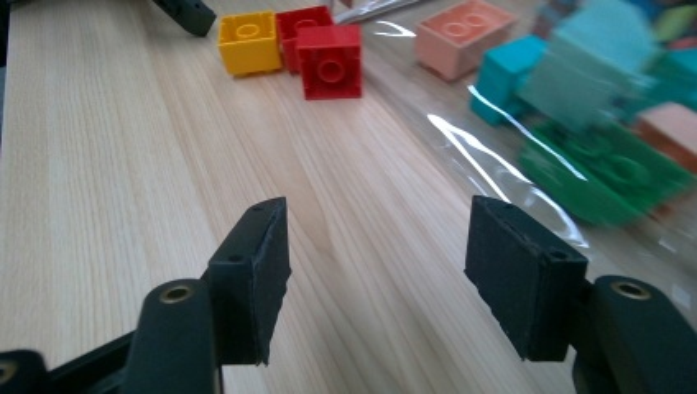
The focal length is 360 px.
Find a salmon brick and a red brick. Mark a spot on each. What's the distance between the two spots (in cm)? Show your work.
Salmon brick: at (464, 36), depth: about 18.6 cm
Red brick: at (329, 50), depth: about 17.1 cm
Gap across the image: about 7.1 cm
Depth gap = 18.6 - 17.1 = 1.5 cm
Distance = sqrt(gap across the image^2 + depth gap^2) = sqrt(7.1^2 + 1.5^2) = 7.3 cm
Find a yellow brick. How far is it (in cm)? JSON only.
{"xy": [249, 40], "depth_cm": 19.1}
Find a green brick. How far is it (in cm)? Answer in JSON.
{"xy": [610, 174], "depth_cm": 12.8}
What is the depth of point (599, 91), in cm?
12.2
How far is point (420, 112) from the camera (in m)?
0.18
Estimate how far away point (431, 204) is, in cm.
15.2
